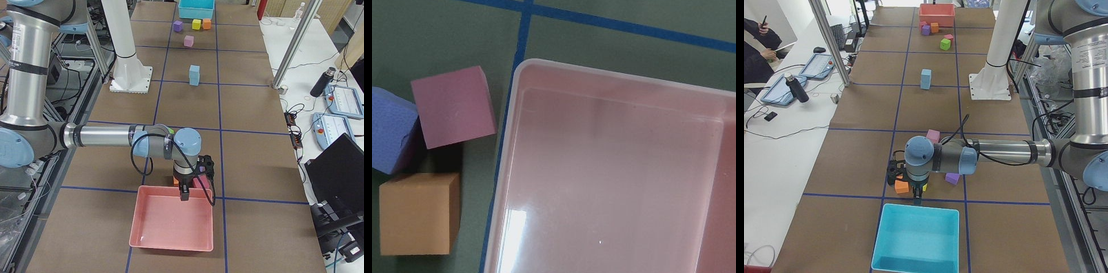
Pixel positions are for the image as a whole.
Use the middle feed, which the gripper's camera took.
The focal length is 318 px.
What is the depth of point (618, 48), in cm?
32.7
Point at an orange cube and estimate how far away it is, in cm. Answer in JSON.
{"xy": [420, 213], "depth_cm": 26.9}
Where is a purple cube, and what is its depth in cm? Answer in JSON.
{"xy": [372, 127], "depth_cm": 26.2}
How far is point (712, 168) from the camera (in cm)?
33.9
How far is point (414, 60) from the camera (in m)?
0.316
